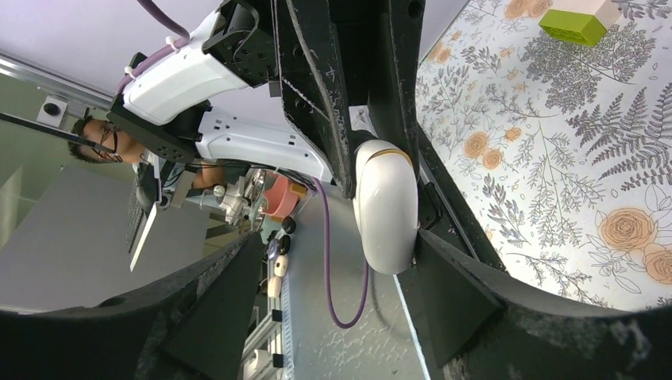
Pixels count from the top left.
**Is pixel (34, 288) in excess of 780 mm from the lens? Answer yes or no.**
Yes

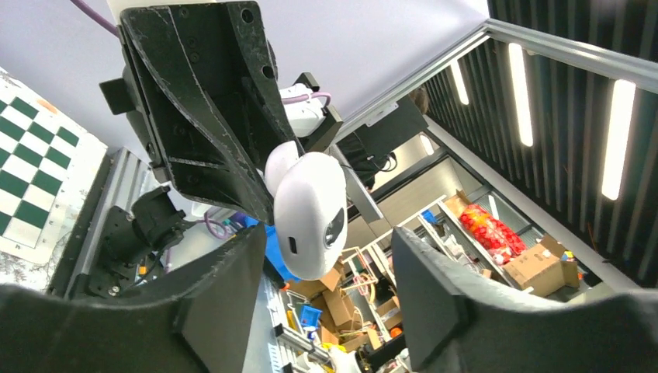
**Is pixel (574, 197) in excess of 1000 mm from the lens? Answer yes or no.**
Yes

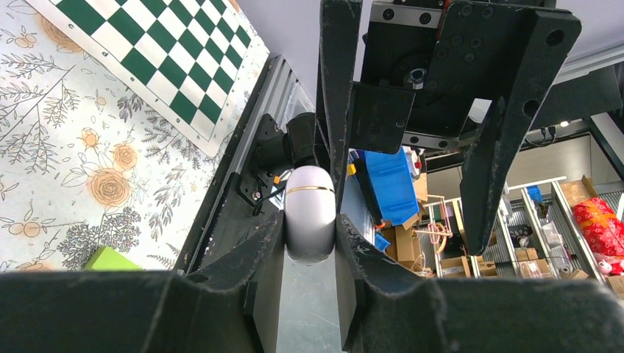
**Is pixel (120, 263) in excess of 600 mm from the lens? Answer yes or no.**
No

